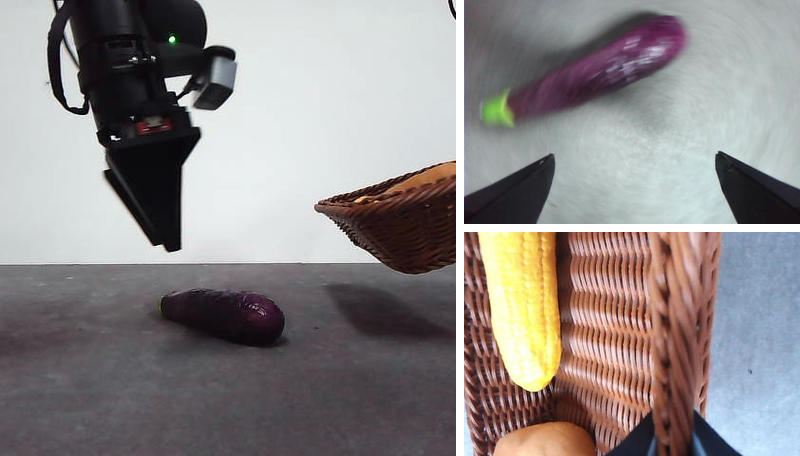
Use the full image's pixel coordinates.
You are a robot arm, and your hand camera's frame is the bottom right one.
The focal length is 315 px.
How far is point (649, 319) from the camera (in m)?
0.168
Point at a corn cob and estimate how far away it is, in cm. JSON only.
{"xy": [519, 277], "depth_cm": 18.3}
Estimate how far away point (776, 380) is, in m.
0.251
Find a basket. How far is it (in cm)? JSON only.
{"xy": [614, 312], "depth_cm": 18.0}
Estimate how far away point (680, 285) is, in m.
0.095
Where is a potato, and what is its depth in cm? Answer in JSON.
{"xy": [544, 449], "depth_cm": 20.1}
